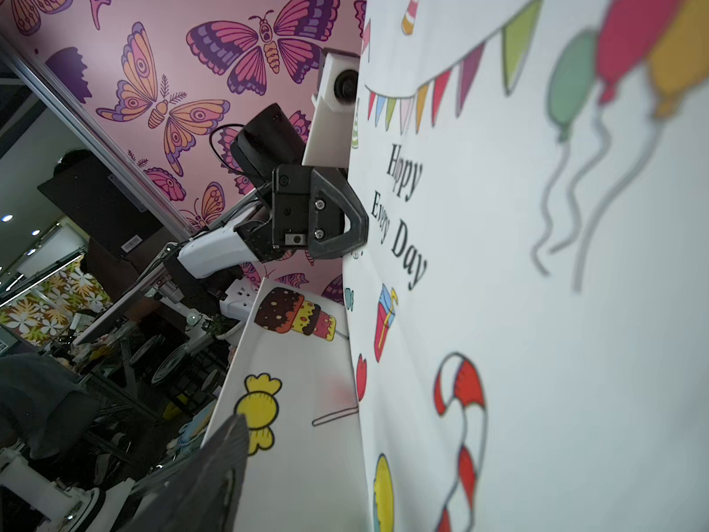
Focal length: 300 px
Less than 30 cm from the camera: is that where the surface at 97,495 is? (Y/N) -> N.
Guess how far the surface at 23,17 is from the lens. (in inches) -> About 22.3 in.
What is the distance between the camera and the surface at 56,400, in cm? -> Depth: 193.6 cm.
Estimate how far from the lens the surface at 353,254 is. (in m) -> Roughly 0.199 m from the viewpoint.
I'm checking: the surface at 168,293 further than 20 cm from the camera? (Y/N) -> Y.
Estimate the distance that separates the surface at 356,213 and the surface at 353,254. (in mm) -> 30 mm
